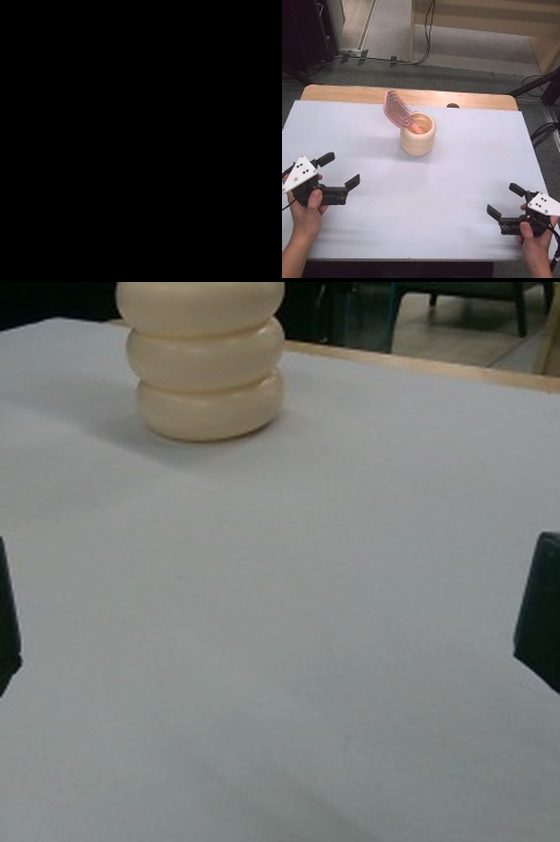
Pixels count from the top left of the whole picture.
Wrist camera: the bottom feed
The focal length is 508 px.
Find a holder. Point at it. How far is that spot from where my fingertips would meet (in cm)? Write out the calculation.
Where the fingertips would meet: pixel (270, 601), depth ~ 11.2 cm
Holder: pixel (211, 360), depth ~ 29.5 cm
Forward = object depth - fingertip depth = 29.5 - 11.2 = 18.3 cm
Right of the fingertips ~ -1.9 cm
Down from the fingertips ~ -12.7 cm
Straight-line distance = sqrt(forward**2 + right**2 + down**2) = sqrt(18.3**2 + (-1.9)**2 + (-12.7)**2) = 22.4 cm
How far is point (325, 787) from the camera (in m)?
0.142
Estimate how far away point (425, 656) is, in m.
0.176
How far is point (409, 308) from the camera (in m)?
3.632
